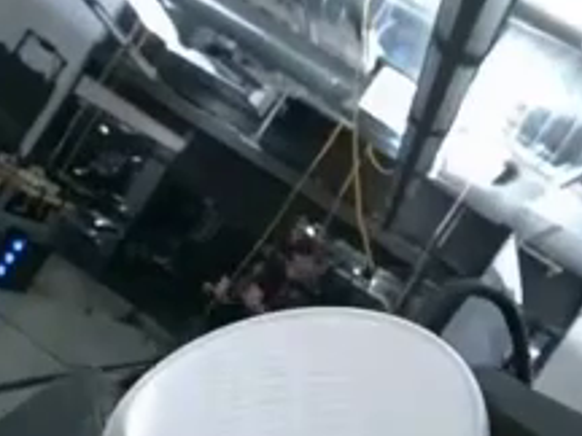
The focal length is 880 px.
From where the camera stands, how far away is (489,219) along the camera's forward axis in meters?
5.46

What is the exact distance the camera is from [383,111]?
5.31 metres

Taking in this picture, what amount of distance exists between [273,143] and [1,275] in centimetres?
195.5

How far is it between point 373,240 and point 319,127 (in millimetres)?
813

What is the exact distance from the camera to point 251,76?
18.577 feet

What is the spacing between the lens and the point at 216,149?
18.607ft

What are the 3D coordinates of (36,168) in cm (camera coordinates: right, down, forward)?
(-163.1, -31.7, 544.5)

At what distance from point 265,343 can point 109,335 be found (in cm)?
567.5

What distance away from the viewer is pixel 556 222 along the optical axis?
17.518 feet

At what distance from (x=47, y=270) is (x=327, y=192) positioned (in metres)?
1.91

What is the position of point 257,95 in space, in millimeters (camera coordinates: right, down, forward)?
(-237, -786, 5688)

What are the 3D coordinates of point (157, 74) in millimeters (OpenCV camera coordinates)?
(-882, -932, 5662)

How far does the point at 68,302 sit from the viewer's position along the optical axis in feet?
18.43

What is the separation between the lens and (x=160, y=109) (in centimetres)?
565.2

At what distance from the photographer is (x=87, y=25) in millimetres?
5640

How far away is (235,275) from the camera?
5597mm

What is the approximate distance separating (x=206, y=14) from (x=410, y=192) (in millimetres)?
1668
